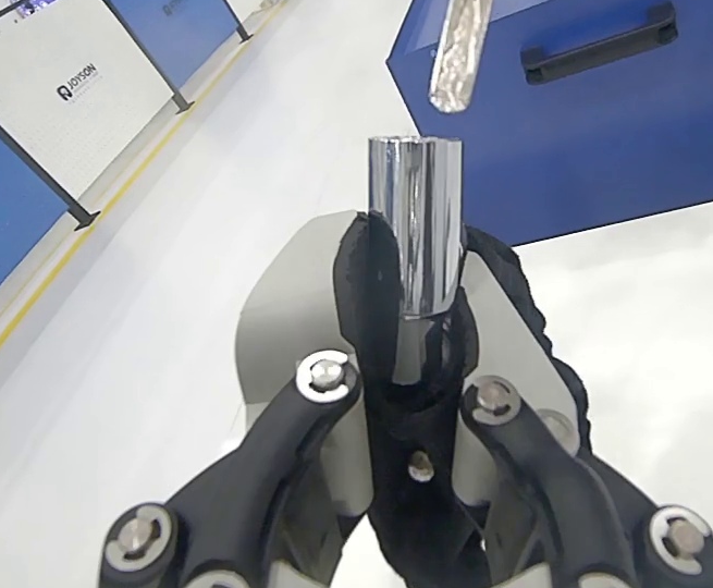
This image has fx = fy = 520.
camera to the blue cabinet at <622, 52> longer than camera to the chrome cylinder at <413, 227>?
Yes.
